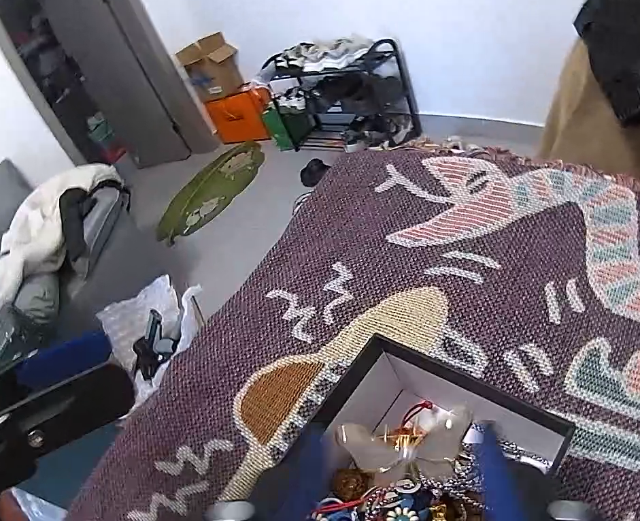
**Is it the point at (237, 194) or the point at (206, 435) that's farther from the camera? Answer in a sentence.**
That's the point at (237, 194).

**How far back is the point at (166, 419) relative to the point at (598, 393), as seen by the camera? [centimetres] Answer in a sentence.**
The point at (166, 419) is farther by 9.6 cm.

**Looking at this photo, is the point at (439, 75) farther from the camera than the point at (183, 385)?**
yes

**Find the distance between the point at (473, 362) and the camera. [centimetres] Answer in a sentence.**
The point at (473, 362) sits about 23.1 cm away.

